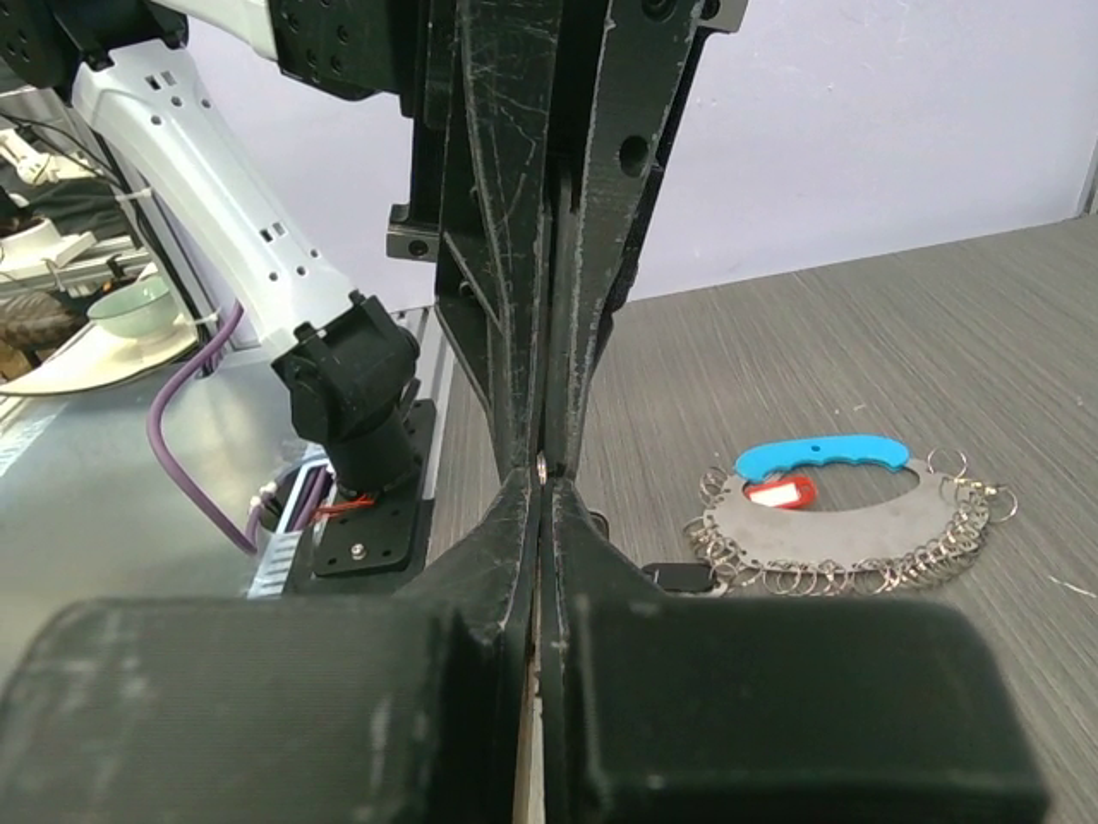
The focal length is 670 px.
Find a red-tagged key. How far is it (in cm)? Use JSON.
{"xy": [791, 493], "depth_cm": 44.4}
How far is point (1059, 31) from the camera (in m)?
0.648
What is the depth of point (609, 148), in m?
0.153
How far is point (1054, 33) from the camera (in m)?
0.649
